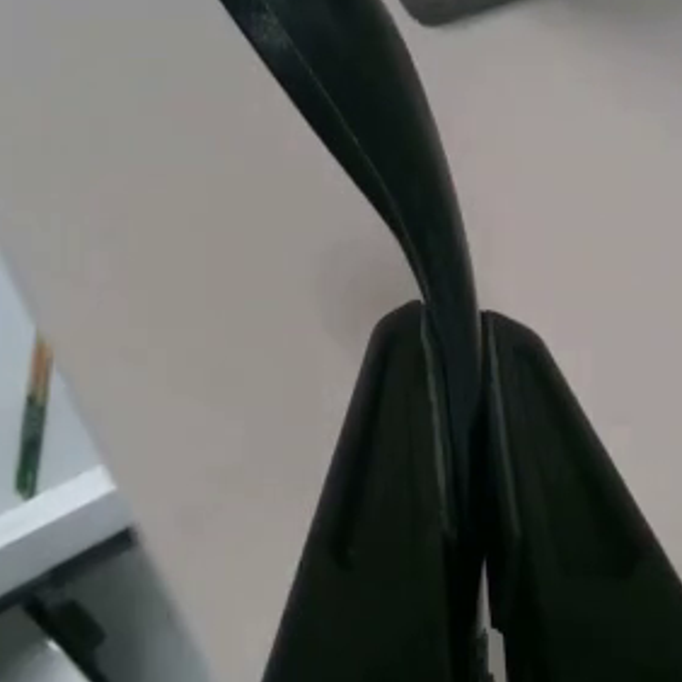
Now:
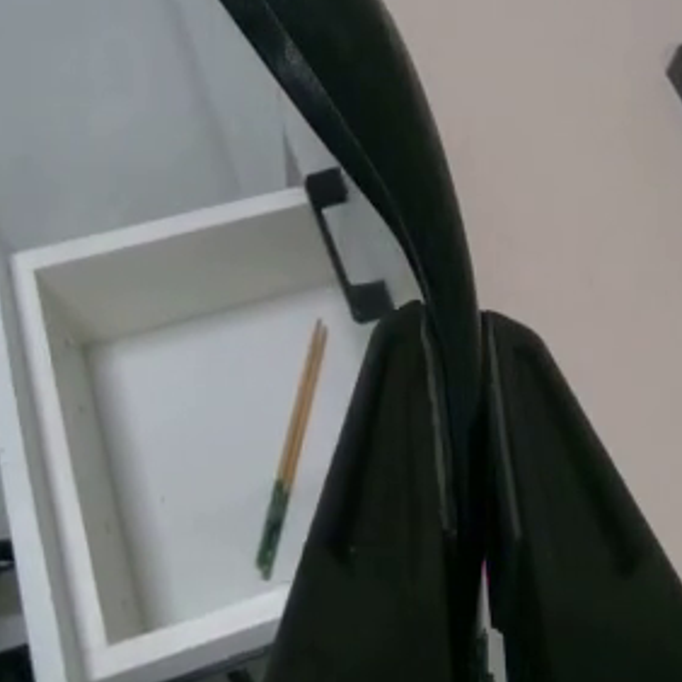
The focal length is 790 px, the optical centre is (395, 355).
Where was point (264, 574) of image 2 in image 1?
[26, 496]
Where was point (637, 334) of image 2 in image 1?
[213, 122]
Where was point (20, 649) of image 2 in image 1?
out of view
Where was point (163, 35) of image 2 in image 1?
out of view
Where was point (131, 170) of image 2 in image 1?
out of view
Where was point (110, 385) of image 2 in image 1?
out of view
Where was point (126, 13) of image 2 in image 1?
out of view
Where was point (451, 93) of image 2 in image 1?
out of view
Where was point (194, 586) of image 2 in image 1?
out of view
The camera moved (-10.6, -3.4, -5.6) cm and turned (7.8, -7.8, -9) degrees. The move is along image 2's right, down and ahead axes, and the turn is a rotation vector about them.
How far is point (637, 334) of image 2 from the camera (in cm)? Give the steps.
In image 1: (213, 122)
Lens distortion: small
Corrected for the turn = (213, 122) rotated by (-7.8, 7.8, 9) degrees = (355, 222)
Disparity in x = 355 - 637 = -282 px
Pixels from centre = 355 - 395 = -40 px
Depth = (focal length × move right - pixels from centre × move ahead) / disparity = (790 × (-10.6) - (-40) × (-5.6)) / (-282) = (-8374 - 224) / (-282) = -8598 / (-282) = 30.5 cm
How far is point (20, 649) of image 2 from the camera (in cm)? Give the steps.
In image 1: out of view, so can't triangulate
Depth by eye ≈ 77.0 cm
